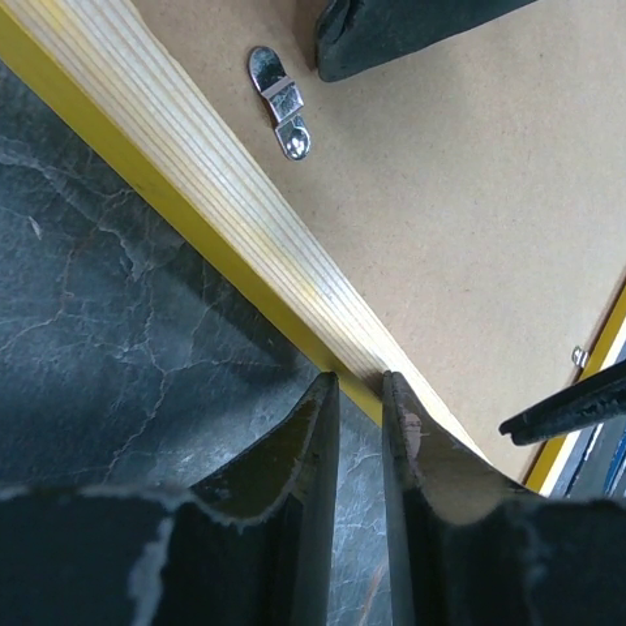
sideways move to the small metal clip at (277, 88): left: 0.6 inches
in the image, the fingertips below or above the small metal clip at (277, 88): below
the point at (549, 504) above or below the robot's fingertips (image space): below
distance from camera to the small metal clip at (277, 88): 4.4 inches
